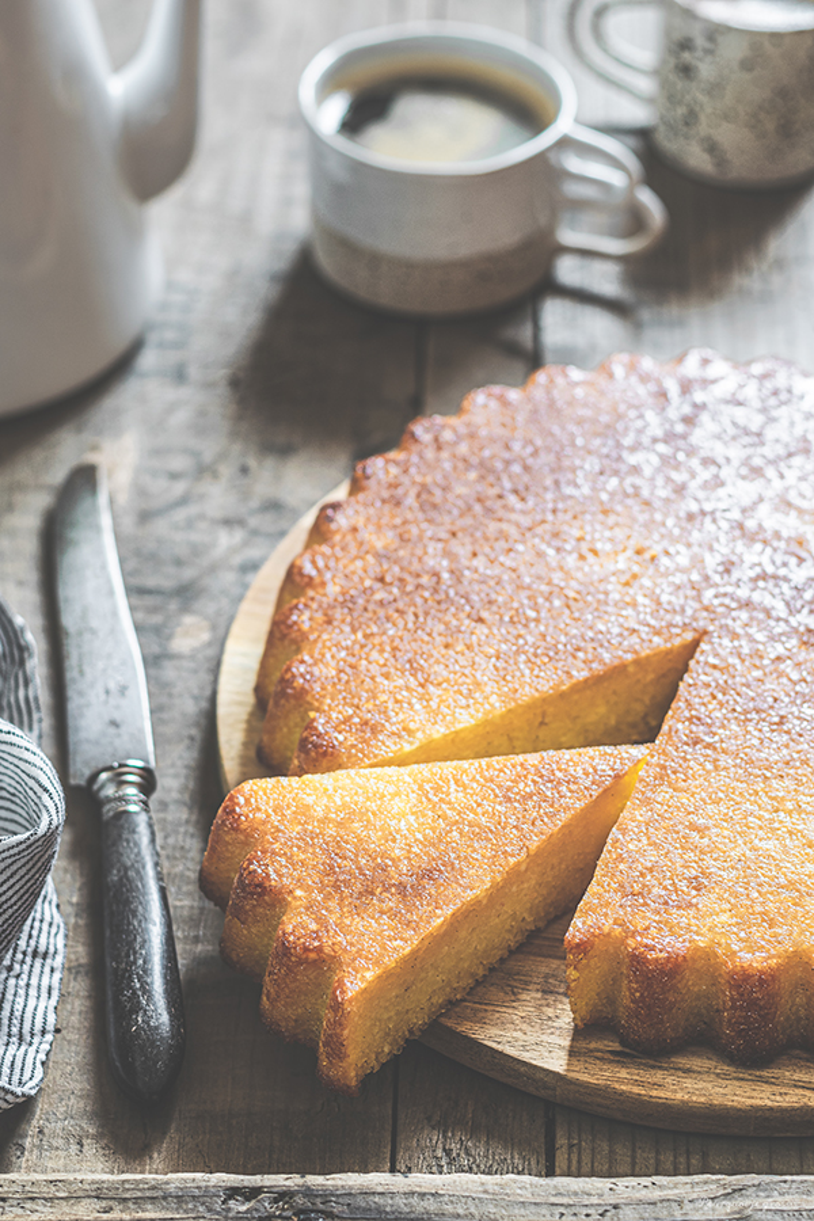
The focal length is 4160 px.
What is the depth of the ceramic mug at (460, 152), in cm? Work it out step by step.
Opposite edges: (310, 209), (665, 209)
True size parallel to the image plane ≈ 11.5 cm
Apparent size = 665 - 310 = 355 px
Depth = focal length * true size / apparent size = 4160 * 11.5 / 355 = 134.8 cm
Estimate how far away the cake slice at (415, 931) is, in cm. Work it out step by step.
Opposite edges: (298, 1040), (647, 746)
True size parallel to the image plane ≈ 12.7 cm
Apparent size = sqrt((647 - 298)^2 + (1040 - 746)^2) = 456 px
Depth = focal length * true size / apparent size = 4160 * 12.7 / 456 = 115.9 cm
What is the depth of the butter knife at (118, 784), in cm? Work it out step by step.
Opposite edges: (77, 465), (150, 1102)
True size parallel to the image plane ≈ 18.5 cm
Apparent size = sqrt((150 - 77)^2 + (1102 - 465)^2) = 641 px
Depth = focal length * true size / apparent size = 4160 * 18.5 / 641 = 120.1 cm
